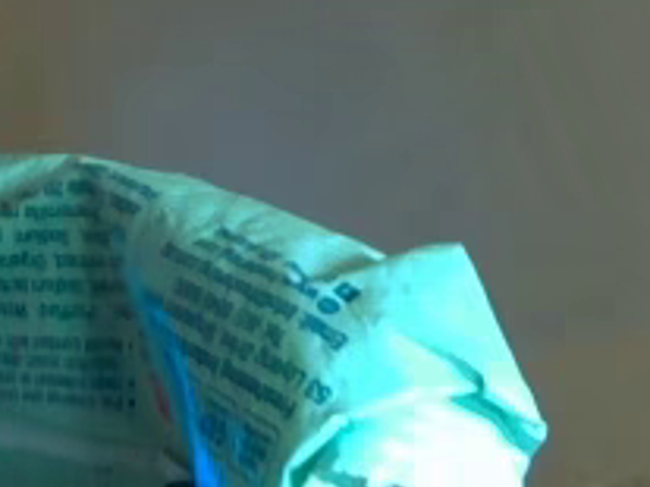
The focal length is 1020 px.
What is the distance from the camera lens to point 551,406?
23.8cm

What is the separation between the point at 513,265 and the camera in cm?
23.1

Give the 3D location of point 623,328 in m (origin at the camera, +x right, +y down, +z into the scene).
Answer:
(0.066, 0.018, 0.228)

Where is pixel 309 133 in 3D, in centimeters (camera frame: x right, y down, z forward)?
(-0.4, -2.6, 23.4)

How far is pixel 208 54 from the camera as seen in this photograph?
235 millimetres

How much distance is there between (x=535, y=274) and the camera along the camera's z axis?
23.0 cm

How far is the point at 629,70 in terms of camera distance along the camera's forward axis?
0.212 metres

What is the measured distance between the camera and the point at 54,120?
0.820 feet

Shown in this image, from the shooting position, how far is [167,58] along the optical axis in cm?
23.8

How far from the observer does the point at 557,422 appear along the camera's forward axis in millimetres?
239

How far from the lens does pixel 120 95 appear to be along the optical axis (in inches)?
9.60

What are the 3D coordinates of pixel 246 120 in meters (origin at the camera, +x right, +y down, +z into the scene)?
(-0.018, -0.029, 0.238)

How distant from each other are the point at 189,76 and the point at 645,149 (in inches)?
4.08
